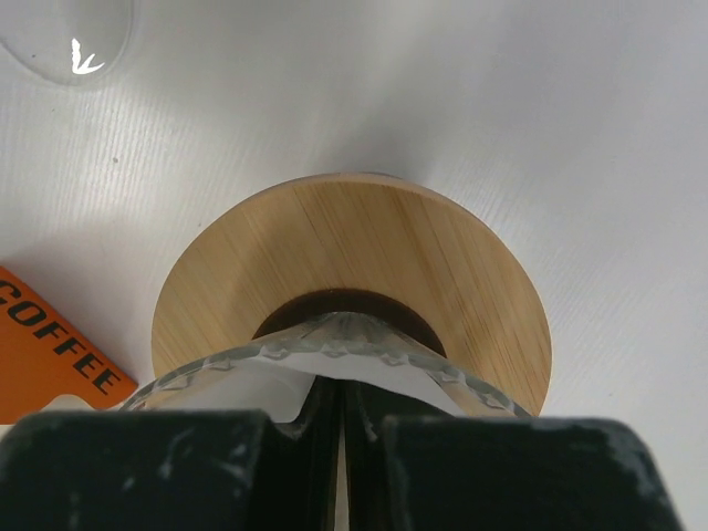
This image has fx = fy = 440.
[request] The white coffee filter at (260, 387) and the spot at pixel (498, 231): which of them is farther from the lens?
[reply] The spot at pixel (498, 231) is more distant.
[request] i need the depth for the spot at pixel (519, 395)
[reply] About 128 mm from the camera.
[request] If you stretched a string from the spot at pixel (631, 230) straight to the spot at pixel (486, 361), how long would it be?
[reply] Straight line: 186 mm.
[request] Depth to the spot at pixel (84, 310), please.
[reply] 289 mm from the camera.
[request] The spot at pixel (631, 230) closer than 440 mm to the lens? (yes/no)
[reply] yes
